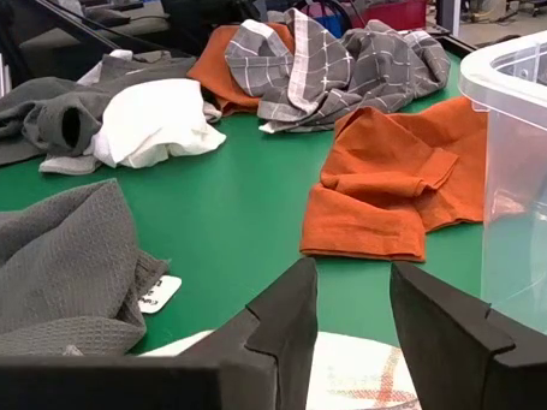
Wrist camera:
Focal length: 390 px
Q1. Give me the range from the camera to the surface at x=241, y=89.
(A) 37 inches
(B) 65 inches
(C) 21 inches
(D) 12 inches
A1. (C)

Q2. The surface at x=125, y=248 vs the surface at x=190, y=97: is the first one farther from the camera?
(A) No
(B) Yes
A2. (A)

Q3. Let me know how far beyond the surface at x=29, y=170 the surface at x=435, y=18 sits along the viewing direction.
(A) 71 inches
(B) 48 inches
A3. (A)

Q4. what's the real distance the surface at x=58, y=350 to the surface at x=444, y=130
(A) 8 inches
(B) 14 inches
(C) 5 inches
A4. (B)

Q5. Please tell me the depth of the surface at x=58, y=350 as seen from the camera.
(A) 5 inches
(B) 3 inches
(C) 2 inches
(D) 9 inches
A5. (D)

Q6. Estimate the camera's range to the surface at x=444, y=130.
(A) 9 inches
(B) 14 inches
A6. (B)

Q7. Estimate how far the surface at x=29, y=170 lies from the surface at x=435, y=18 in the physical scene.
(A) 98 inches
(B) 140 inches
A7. (A)

